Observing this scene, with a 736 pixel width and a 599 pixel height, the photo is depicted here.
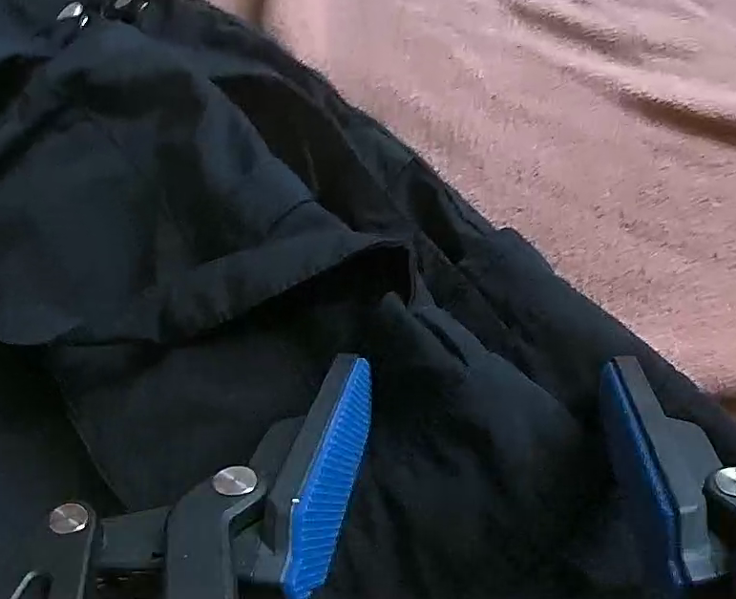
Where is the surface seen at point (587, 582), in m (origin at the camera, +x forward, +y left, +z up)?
(0.115, -0.045, -0.064)

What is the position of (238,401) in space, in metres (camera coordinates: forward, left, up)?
(0.143, 0.032, -0.025)

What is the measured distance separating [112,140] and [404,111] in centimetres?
9.1

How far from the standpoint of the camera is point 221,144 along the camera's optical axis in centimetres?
15.0

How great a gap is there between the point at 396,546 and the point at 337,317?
5.4cm

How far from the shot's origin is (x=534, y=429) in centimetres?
12.2

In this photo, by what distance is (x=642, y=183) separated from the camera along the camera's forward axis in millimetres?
158

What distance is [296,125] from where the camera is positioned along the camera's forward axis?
154 millimetres

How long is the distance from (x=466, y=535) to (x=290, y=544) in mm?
60

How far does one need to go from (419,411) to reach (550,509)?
0.116ft

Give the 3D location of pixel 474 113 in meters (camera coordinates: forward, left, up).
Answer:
(0.174, -0.032, 0.057)

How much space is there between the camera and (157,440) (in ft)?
0.47

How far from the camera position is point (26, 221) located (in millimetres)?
156

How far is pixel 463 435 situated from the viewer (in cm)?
12.4

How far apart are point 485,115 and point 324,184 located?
0.06 m

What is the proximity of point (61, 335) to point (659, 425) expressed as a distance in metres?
0.14

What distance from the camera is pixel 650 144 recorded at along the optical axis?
0.525 feet

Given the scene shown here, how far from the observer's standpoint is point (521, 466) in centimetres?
12.0
